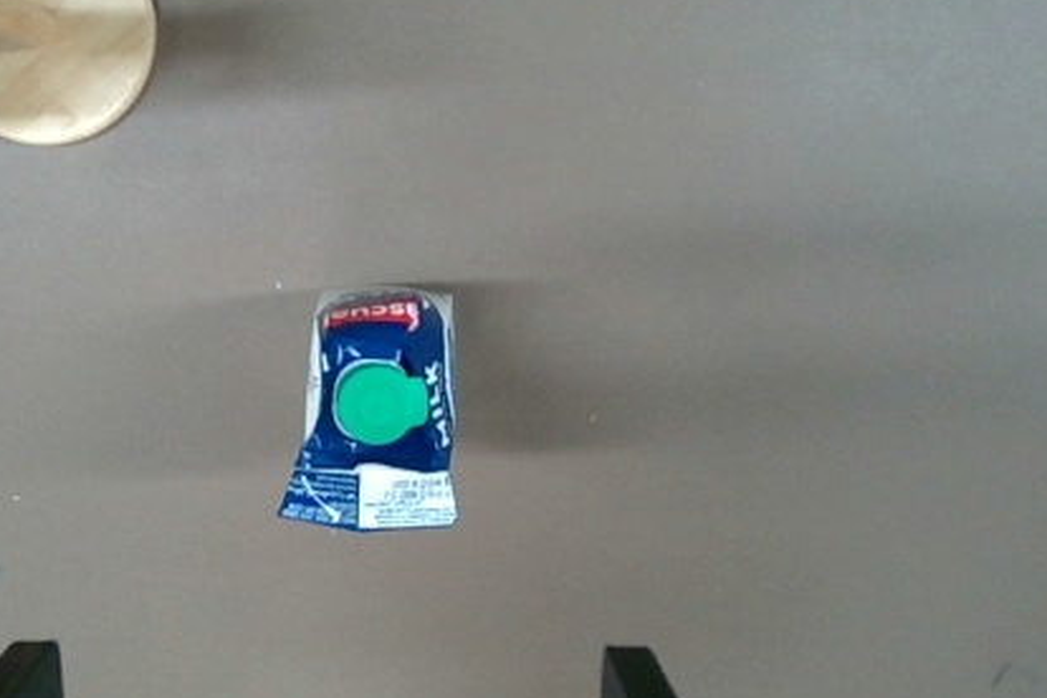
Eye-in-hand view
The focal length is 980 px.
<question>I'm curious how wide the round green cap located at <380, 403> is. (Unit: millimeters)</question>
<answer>36 millimeters.</answer>
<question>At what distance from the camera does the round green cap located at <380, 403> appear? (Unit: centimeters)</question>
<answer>37.7 centimeters.</answer>
